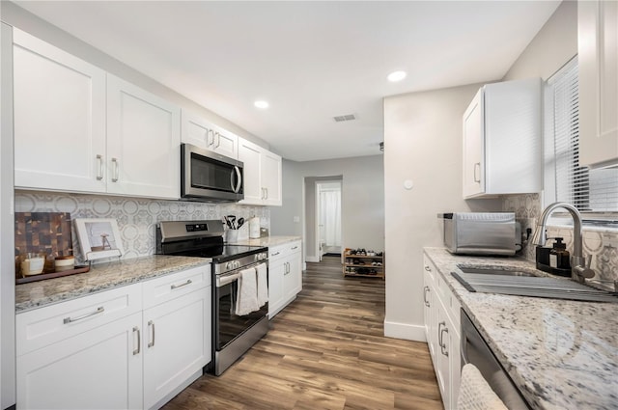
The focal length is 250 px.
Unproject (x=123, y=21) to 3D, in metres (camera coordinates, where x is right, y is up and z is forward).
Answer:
(-1.15, 1.14, 1.52)

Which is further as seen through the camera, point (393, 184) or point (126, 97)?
point (393, 184)

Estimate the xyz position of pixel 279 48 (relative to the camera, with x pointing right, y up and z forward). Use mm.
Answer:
(-212, 1125, 1768)

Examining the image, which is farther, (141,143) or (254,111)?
(254,111)

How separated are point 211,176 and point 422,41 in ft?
6.70

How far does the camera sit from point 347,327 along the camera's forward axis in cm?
272

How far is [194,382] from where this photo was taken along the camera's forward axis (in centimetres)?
185

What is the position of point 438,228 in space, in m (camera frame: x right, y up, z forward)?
(1.28, -0.23, 2.42)

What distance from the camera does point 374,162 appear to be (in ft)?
17.1

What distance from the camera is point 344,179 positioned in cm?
542

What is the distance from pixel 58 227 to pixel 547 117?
3219 mm

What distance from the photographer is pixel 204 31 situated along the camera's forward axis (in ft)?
5.24

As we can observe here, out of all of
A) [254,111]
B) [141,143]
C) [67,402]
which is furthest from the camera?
[254,111]

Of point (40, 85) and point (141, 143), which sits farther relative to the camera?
point (141, 143)

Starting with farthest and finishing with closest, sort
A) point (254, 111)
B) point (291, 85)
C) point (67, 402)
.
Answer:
point (254, 111) → point (291, 85) → point (67, 402)

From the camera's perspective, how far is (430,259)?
1.94 metres

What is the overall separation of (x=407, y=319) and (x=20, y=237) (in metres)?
3.02

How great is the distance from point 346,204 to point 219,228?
3159 mm

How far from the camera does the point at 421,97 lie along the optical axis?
2.46 m

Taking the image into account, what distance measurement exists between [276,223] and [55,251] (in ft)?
14.4

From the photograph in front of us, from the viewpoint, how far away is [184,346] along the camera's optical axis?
5.64ft

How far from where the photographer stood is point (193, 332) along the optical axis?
1.79 m

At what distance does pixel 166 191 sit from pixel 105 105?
2.26ft
